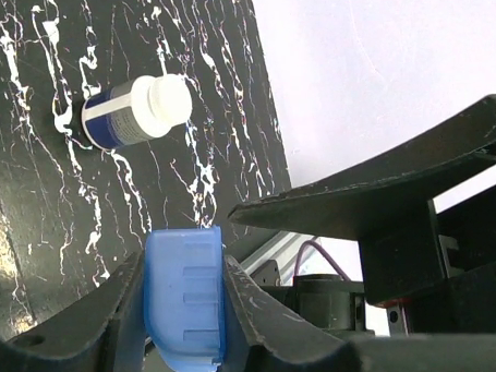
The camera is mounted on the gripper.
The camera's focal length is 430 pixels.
<question>Does the white bottle at (136,114) have a width larger than 6 cm?</question>
<answer>No.</answer>
<question>Length of the white bottle at (136,114) in cm? Leave out the unit.</question>
<answer>9.6</answer>
<question>Depth-wise, which is further back, the blue pill box at (185,313) or the white bottle at (136,114)?</question>
<answer>white bottle</answer>
